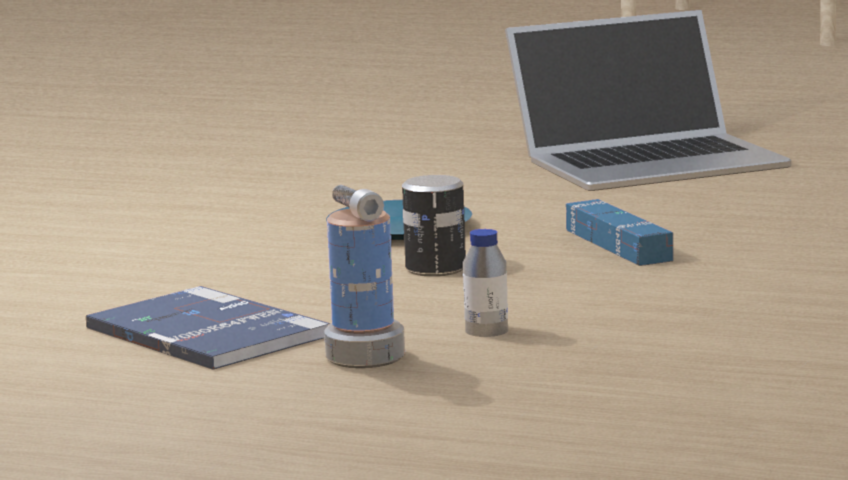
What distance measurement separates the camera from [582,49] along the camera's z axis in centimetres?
341.7

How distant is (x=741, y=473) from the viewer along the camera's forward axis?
2075 millimetres

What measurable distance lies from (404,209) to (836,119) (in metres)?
1.060

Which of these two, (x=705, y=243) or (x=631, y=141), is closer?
(x=705, y=243)

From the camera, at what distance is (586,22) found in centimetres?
342.9

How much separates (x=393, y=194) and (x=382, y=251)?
79.4 cm

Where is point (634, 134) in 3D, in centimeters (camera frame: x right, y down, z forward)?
(31.1, -15.6, 341.3)

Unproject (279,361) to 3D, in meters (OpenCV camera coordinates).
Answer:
(-0.154, 0.129, 2.457)

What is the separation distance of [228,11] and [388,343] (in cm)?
260.1

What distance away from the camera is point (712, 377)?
2349 mm

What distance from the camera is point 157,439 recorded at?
2225 mm

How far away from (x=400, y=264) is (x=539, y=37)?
27.11 inches

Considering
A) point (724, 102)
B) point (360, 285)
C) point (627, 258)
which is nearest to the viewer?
point (360, 285)

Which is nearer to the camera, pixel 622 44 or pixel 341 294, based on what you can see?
pixel 341 294

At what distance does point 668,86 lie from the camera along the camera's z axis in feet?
11.304

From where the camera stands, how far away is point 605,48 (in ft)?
11.248

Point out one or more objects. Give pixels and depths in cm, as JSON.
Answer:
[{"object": "can", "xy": [365, 347], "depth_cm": 241.3}, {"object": "bolt", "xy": [359, 202], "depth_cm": 237.6}]

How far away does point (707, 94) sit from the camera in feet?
11.357
